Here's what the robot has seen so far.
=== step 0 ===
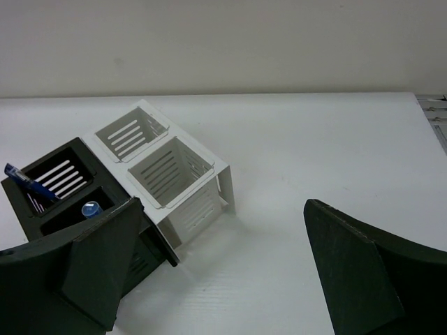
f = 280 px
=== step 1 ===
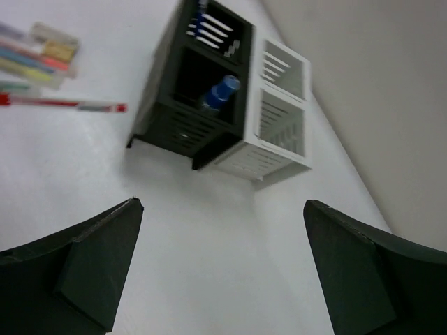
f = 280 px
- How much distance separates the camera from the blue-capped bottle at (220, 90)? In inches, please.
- 12 inches.
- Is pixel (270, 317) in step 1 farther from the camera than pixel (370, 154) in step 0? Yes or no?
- No.
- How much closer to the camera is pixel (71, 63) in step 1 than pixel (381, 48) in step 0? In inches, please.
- 5 inches.
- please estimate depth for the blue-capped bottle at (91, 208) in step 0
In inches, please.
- 11 inches.
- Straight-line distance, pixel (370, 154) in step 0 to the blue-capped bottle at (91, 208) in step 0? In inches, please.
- 17 inches.
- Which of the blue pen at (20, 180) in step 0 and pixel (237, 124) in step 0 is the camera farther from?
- Pixel (237, 124) in step 0.
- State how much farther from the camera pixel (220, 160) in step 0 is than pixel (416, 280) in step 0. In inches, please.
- 10 inches.
